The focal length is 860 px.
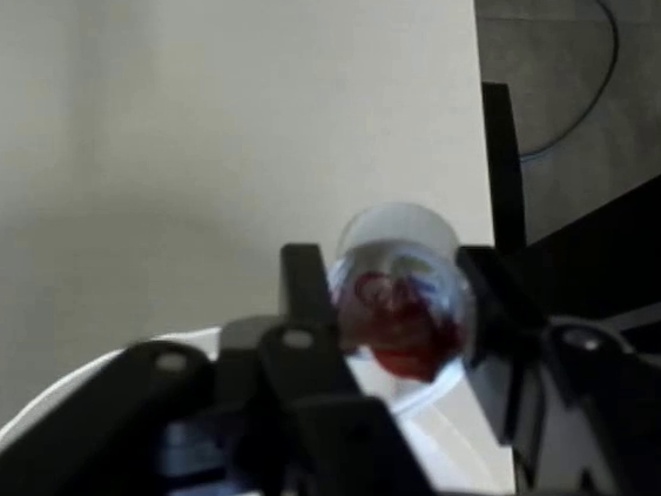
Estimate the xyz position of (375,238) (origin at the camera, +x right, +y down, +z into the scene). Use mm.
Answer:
(8, -2, 170)

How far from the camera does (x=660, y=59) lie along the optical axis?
1.401 metres

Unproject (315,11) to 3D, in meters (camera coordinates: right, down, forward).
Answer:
(-0.006, -0.085, 0.310)

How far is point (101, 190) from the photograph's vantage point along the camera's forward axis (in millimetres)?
279

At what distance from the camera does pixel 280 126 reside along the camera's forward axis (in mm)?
297

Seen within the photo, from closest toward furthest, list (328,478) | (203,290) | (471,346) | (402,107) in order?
(328,478), (471,346), (203,290), (402,107)

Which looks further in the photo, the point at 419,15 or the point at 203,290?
the point at 419,15

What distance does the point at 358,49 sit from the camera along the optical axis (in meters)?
0.310

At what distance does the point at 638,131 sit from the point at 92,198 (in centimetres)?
122.5

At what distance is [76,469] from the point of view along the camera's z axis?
0.313 ft

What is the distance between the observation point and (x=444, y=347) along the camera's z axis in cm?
16.4

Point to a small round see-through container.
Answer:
(404, 308)

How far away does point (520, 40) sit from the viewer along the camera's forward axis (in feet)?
4.441

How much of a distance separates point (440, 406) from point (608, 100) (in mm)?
1175

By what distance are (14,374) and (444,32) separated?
0.192 meters

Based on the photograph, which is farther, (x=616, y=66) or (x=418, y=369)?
(x=616, y=66)

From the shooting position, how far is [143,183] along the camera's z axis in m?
0.283

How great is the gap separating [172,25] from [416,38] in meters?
0.088
